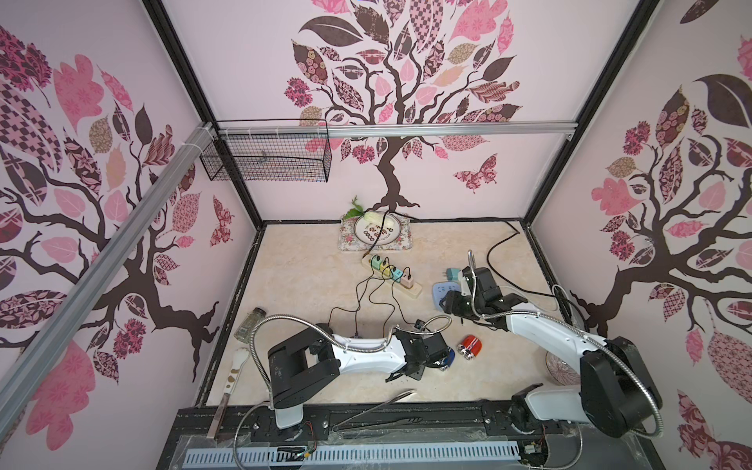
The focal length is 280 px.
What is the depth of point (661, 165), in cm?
68.7
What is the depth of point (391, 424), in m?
0.741
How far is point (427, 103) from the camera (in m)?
0.905
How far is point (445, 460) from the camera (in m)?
0.707
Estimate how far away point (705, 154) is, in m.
0.594
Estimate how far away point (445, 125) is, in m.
0.961
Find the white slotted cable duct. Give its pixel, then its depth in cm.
(471, 449), 71.9 cm
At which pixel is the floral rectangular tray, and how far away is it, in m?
(347, 240), 1.159 m
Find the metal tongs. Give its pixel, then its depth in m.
(412, 392), 0.805 m
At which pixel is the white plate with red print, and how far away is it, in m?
(391, 231), 1.183 m
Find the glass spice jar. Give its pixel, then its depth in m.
(250, 325), 0.891 m
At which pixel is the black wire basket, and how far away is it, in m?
(307, 158), 0.809 m
